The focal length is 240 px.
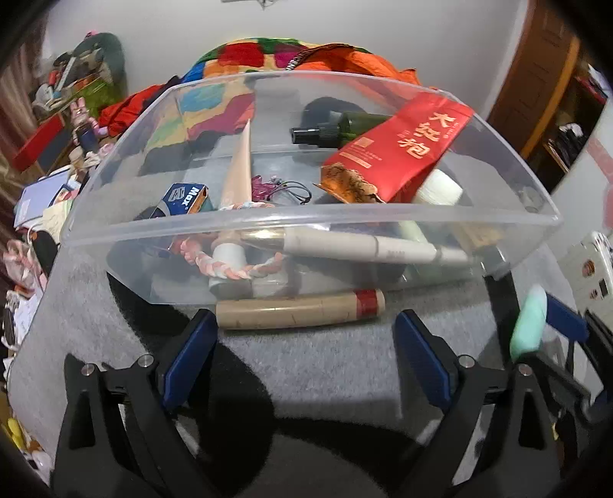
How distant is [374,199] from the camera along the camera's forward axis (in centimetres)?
12.4

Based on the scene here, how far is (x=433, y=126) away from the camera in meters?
0.133

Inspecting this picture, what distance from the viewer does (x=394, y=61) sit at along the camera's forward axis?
125.0cm

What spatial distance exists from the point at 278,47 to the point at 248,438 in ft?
2.975

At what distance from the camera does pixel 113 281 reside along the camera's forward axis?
0.119m

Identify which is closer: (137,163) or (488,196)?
(137,163)

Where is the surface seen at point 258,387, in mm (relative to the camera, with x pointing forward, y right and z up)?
(96, -23, -67)

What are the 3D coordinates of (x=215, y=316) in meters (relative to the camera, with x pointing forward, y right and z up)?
(0.108, -0.045, -0.035)

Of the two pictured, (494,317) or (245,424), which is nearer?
(245,424)

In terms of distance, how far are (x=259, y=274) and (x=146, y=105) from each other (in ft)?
2.998

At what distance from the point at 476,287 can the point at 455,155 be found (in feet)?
0.400

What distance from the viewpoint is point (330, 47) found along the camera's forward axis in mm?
363

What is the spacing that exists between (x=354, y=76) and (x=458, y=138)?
4.23 inches

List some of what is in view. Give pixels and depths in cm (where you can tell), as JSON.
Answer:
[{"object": "white pen", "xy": [364, 249], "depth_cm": 8.1}, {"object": "braided pink cord", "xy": [230, 270]}, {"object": "blue box", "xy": [185, 197], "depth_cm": 12.6}, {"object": "red band", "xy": [367, 304]}, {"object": "red tea packet", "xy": [402, 149], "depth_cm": 13.3}, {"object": "dark green spray bottle", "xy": [344, 128], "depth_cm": 16.7}]

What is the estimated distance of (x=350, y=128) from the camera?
16.5cm

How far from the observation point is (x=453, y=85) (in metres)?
1.361

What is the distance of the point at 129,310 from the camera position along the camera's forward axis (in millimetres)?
110

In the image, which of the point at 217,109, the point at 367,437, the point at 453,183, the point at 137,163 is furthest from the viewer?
the point at 217,109
